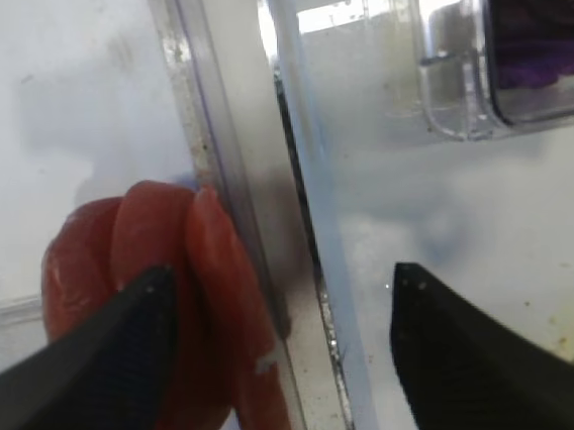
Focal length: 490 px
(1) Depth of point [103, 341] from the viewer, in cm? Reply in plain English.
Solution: Approximately 8.3cm.
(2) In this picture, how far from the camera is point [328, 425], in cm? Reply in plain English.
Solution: The camera is 19.4cm from point [328, 425].
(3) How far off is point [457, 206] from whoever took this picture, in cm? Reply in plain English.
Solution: About 17.0cm from the camera.
